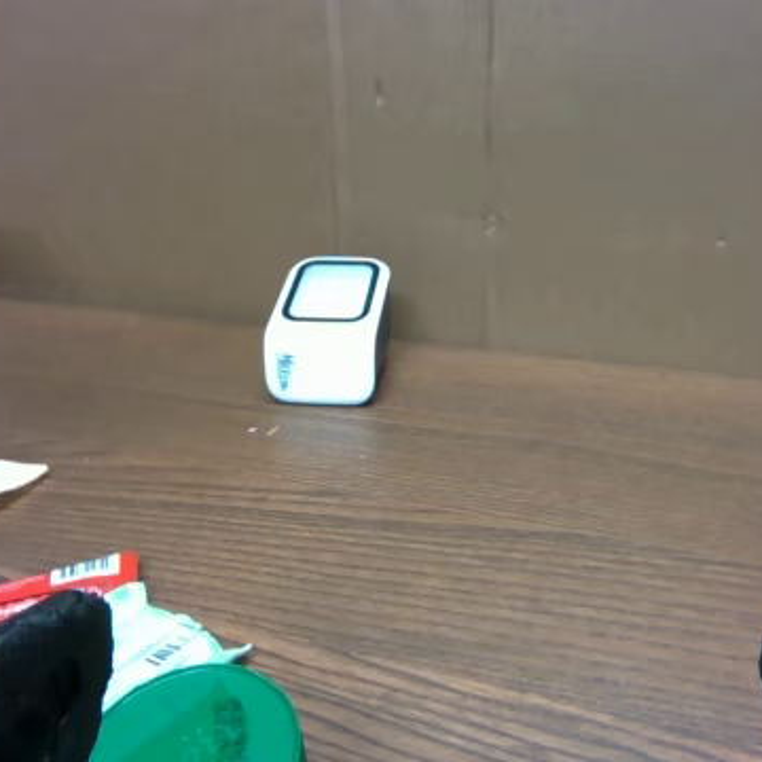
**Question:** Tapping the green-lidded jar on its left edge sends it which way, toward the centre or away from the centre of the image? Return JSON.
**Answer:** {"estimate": "toward the centre"}

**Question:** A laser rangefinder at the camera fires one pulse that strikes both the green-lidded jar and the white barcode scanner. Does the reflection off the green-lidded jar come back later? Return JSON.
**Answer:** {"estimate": "no"}

